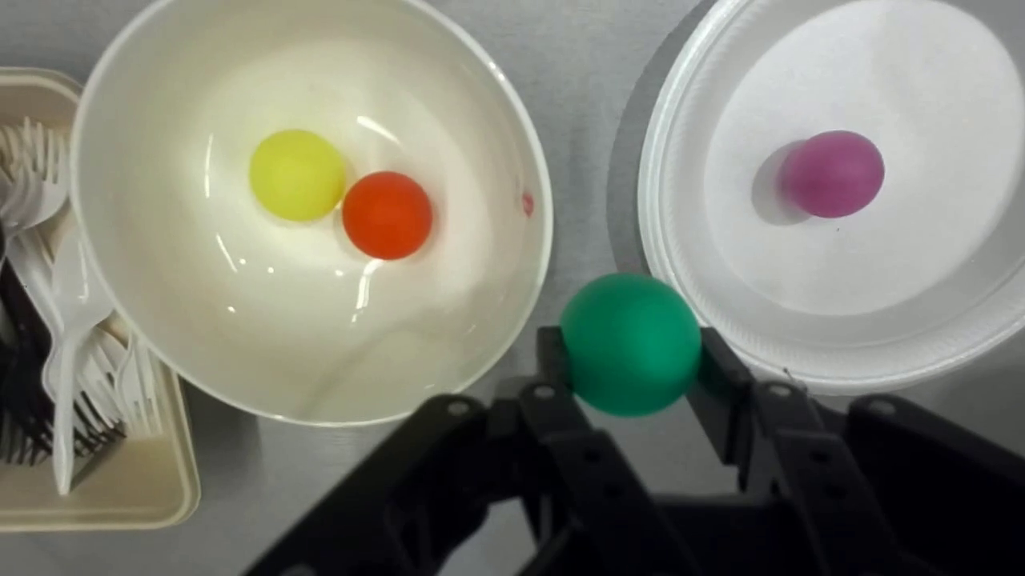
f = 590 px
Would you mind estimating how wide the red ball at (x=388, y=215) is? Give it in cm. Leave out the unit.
3.9
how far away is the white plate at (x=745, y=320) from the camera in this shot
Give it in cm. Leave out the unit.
30.6
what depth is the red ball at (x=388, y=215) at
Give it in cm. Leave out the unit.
25.2
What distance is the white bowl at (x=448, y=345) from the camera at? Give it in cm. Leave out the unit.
26.3
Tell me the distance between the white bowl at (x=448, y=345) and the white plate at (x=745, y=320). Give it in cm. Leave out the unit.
15.6
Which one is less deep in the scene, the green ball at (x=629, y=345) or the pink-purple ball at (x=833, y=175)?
green ball
